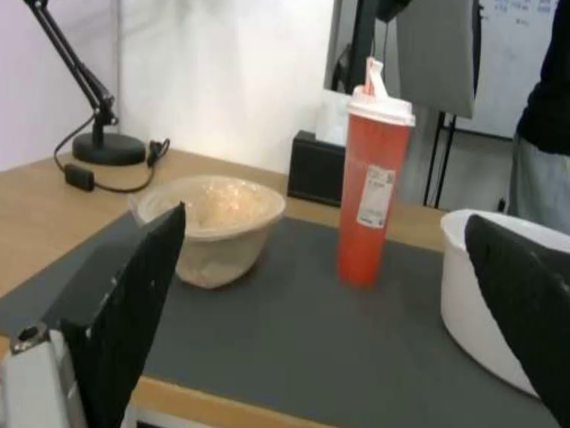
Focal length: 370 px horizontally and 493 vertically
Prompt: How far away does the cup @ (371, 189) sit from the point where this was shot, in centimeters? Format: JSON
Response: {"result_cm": 45}

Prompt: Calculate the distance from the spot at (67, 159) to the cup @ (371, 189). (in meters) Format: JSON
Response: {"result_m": 0.63}

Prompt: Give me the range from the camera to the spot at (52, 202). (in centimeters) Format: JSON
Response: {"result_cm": 56}

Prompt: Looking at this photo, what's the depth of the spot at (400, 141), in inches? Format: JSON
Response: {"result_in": 17}

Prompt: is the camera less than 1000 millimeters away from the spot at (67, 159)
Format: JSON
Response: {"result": true}

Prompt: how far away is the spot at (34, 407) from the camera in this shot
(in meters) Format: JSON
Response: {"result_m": 0.06}

